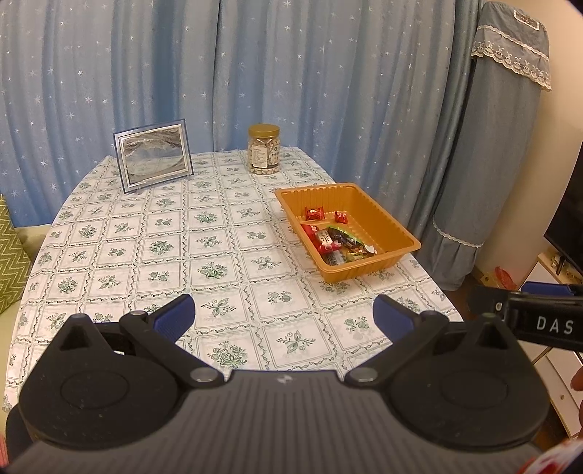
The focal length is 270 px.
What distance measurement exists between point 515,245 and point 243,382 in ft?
5.945

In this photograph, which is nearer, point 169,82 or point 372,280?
point 372,280

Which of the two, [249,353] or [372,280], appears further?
[372,280]

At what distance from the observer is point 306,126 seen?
111.0 centimetres

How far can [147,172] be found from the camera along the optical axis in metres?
0.689

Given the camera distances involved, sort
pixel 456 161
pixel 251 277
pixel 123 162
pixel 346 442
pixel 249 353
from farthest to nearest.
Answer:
1. pixel 456 161
2. pixel 123 162
3. pixel 251 277
4. pixel 249 353
5. pixel 346 442

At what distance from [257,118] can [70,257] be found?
2.726 ft

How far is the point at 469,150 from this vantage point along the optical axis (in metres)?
1.065

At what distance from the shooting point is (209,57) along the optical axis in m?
0.764

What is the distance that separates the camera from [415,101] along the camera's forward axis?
3.828ft

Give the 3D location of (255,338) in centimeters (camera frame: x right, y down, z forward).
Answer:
(-4.1, 15.6, 37.2)

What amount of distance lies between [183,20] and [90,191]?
0.625 m

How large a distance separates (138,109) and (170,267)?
0.692m

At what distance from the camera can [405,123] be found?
4.078 feet

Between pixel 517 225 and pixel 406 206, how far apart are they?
0.745 meters

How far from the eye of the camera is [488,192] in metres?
1.075

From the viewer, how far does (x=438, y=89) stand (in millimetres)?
1069

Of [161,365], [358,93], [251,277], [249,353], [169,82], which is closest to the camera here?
[161,365]

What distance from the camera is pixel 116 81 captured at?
28.60 inches

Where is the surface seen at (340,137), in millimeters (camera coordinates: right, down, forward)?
(259, -429, 1180)

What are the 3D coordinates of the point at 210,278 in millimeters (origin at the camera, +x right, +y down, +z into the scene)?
(-131, 83, 464)

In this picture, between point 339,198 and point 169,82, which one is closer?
point 339,198

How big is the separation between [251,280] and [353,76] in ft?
3.224
